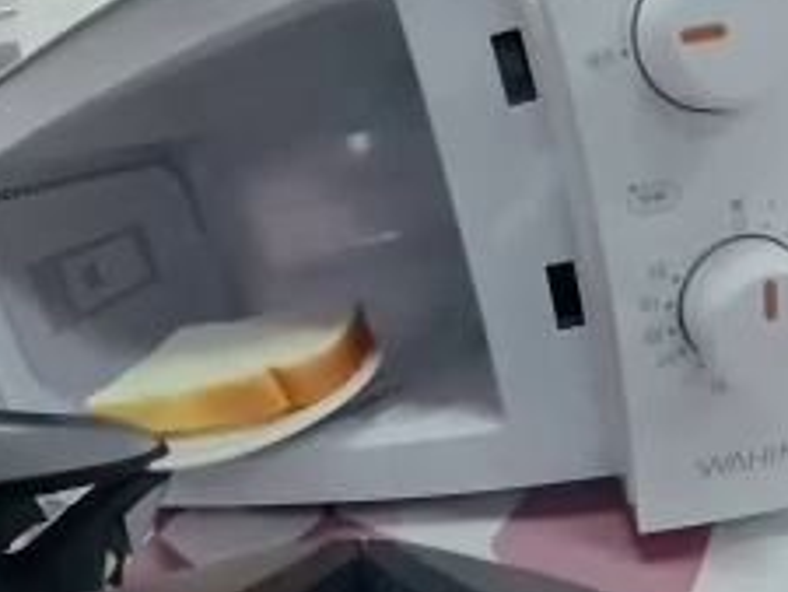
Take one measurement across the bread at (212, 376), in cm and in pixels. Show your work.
Real size ≈ 12.8 cm
Edge pixels: (104, 391), (364, 356)
Size in the image = √((364 - 104)² + (391 - 356)²) = 262 px
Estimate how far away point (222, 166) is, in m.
0.478
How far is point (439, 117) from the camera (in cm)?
16.9
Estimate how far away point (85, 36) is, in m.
0.188
